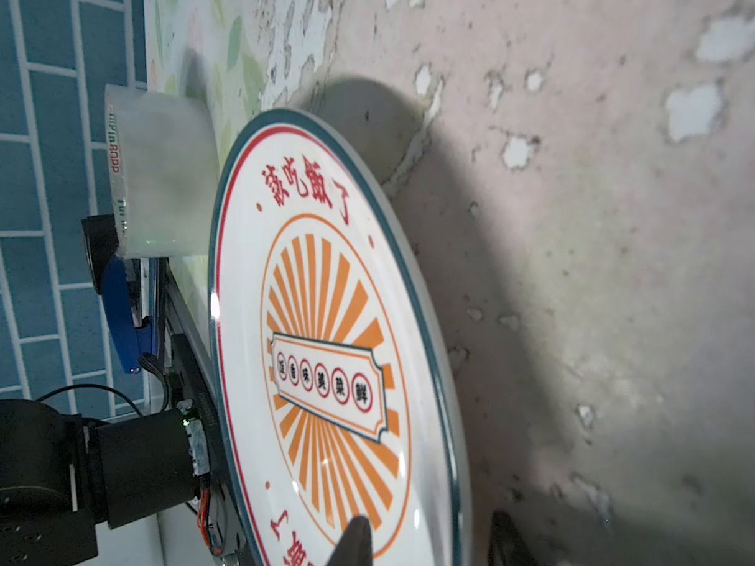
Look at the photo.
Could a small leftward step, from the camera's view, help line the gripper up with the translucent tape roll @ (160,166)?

Yes.

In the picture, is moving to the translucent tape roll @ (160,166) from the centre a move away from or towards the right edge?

Away from.

